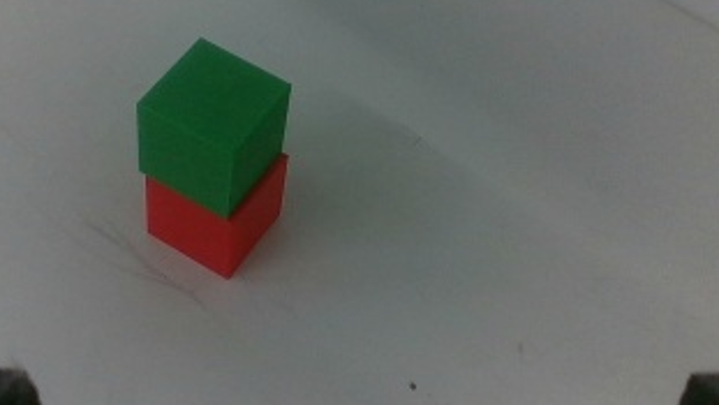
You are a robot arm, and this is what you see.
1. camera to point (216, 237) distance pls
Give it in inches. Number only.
19.3
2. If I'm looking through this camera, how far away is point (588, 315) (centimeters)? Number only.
54.3
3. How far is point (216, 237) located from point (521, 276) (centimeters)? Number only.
16.4
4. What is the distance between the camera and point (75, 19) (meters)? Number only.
0.600
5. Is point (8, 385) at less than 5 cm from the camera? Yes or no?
no
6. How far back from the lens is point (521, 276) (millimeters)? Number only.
550
